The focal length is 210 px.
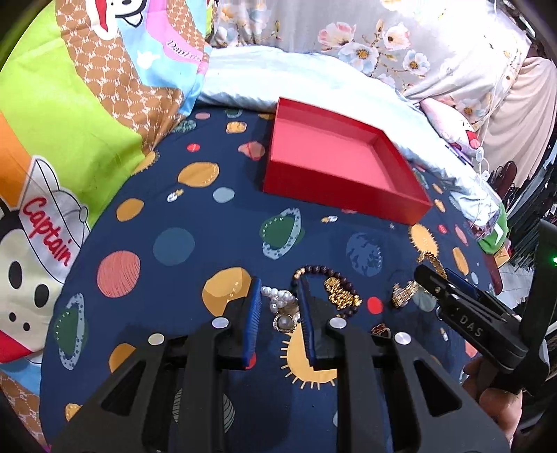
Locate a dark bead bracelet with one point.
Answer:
(327,273)

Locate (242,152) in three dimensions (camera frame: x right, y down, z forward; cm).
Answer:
(-5.3, -10.9, 29.9)

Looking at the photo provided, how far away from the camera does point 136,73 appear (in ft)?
0.81

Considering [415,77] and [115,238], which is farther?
[415,77]

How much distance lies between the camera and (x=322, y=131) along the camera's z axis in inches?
15.98

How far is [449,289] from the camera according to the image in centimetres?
12.7

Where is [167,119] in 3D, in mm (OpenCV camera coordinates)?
(-181, -175, 285)

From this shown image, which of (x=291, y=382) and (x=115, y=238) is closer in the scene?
(x=291, y=382)

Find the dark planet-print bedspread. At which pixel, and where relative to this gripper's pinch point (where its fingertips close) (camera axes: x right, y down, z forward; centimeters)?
[174,265], offset (-9.2, 0.0, 4.2)

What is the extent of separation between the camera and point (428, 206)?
254 mm

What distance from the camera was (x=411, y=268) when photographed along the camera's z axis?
0.778 ft

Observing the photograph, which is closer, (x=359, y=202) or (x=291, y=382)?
(x=291, y=382)

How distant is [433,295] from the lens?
0.477ft

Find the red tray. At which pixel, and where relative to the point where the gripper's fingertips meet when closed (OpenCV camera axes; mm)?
(334, 200), offset (70, -67, 128)

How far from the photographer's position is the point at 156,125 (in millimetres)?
279

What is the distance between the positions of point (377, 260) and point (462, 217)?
0.37 metres

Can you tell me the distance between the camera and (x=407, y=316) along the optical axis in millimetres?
194

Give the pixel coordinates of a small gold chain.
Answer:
[341,294]

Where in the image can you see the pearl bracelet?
[283,307]

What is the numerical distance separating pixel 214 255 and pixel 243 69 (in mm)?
554

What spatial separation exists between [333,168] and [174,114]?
0.914 ft

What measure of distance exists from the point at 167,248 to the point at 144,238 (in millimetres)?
29
